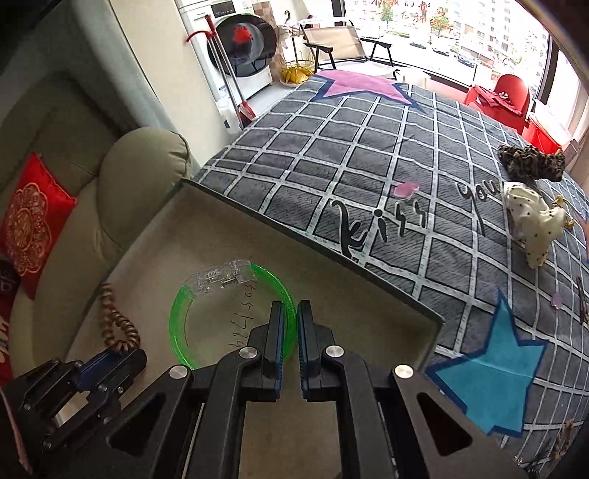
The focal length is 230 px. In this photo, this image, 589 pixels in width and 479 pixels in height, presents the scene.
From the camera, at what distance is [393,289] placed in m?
0.102

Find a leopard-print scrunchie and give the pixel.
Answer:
(530, 163)

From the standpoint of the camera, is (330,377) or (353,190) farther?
(353,190)

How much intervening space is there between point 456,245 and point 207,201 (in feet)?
0.636

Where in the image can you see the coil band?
[115, 324]

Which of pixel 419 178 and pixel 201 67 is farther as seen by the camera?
pixel 201 67

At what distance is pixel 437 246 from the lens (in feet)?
0.462

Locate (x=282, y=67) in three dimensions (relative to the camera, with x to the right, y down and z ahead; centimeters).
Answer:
(-4.6, -153.8, 143.0)

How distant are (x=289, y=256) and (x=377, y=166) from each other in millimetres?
125

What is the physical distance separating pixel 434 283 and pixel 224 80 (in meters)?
1.116

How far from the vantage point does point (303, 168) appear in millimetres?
197

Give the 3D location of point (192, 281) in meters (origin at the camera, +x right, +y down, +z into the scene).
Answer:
(-0.065, 0.020, 0.144)

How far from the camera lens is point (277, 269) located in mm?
144

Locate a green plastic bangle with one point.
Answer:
(184, 306)

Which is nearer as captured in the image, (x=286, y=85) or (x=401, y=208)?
(x=401, y=208)

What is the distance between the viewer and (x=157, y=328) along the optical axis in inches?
5.72

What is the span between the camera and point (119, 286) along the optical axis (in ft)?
0.506

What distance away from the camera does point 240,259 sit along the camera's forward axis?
0.143m

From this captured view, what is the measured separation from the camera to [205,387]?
6.1cm

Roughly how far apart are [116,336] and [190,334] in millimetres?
80

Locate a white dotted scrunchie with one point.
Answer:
[530, 221]
